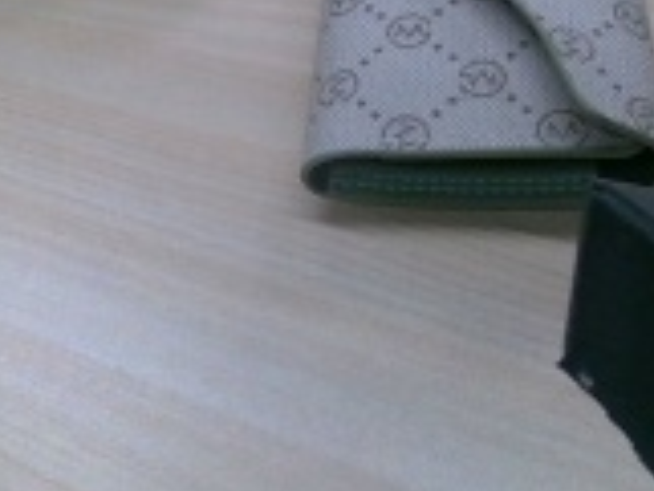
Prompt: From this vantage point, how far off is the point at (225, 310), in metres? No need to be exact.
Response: 0.17

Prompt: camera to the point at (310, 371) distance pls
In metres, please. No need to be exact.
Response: 0.16

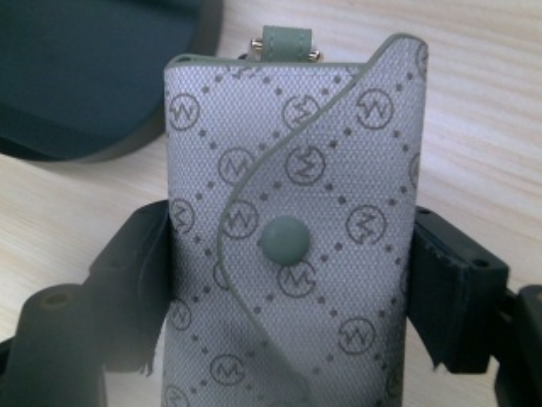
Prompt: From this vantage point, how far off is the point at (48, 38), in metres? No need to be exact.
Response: 0.18

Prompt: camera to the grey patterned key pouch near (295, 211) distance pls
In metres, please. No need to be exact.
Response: 0.08

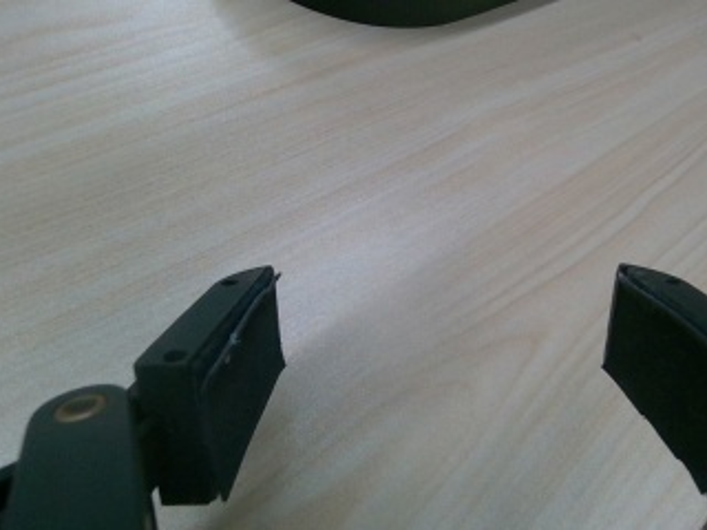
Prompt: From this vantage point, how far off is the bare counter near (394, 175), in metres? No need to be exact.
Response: 0.16

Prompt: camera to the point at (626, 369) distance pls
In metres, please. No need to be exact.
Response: 0.09

